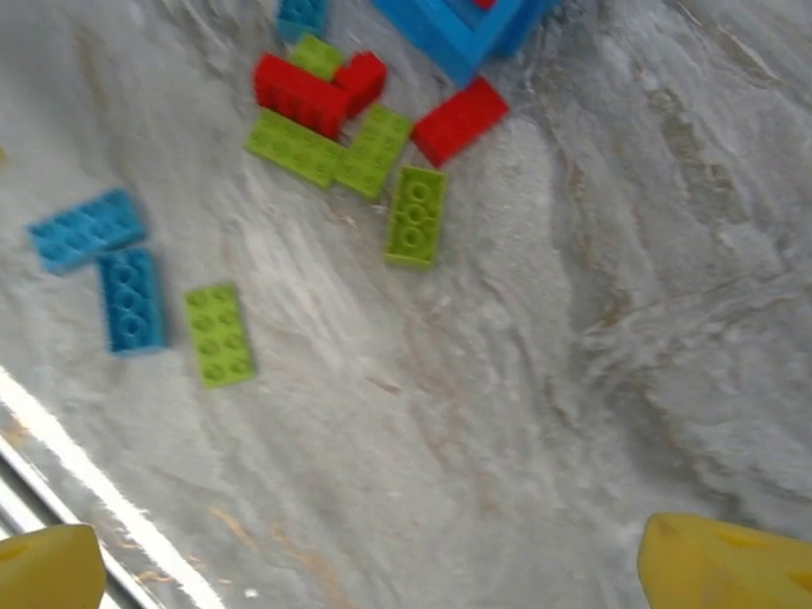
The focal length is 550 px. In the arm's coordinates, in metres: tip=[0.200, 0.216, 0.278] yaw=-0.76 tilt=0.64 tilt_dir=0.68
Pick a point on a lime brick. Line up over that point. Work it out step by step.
Lime brick: pixel (417, 204)
Spot straight below the gripper: (330, 470)
Gap right in the picture ~ 0.059 m
Gap up in the picture ~ 0.173 m
Picture right, in the arm's axes = (cos(yaw), sin(yaw)) = (cos(-0.76), sin(-0.76)) = (0.725, -0.689)
Picture up, in the arm's axes = (-sin(yaw), cos(yaw)) = (0.689, 0.725)
Move = gap right * picture right + gap up * picture up = 0.059 * (0.725, -0.689) + 0.173 * (0.689, 0.725) = (0.162, 0.085) m
Goal = tip + move = (0.200, 0.216) + (0.162, 0.085) = (0.362, 0.301) m
Distance to move = sqrt(0.162**2 + 0.085**2) = 0.183 m
Lined up already (within 0.02 m)? 0.183 >= 0.02, so no
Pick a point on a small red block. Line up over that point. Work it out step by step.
Small red block: pixel (452, 126)
Spot straight below the gripper: (330, 470)
Gap right in the picture ~ 0.084 m
Gap up in the picture ~ 0.229 m
Picture right, in the arm's axes = (cos(yaw), sin(yaw)) = (cos(-0.76), sin(-0.76)) = (0.725, -0.689)
Picture up, in the arm's axes = (-sin(yaw), cos(yaw)) = (0.689, 0.725)
Move = gap right * picture right + gap up * picture up = 0.084 * (0.725, -0.689) + 0.229 * (0.689, 0.725) = (0.219, 0.108) m
Goal = tip + move = (0.200, 0.216) + (0.219, 0.108) = (0.419, 0.324) m
Distance to move = sqrt(0.219**2 + 0.108**2) = 0.244 m
Lined up already (within 0.02 m)? 0.244 >= 0.02, so no
